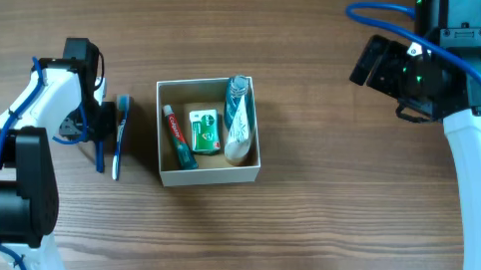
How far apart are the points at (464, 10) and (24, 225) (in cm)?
51.3
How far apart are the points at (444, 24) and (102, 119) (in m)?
0.575
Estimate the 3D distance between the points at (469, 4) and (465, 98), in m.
0.118
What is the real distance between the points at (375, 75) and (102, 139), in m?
0.496
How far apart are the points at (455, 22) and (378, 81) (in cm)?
14.3
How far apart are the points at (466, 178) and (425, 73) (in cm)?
11.0
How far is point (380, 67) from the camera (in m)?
0.595
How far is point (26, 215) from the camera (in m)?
0.495
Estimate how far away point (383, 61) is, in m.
0.594
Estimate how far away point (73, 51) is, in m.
0.756
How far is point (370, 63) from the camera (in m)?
0.615
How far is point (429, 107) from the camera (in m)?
0.595
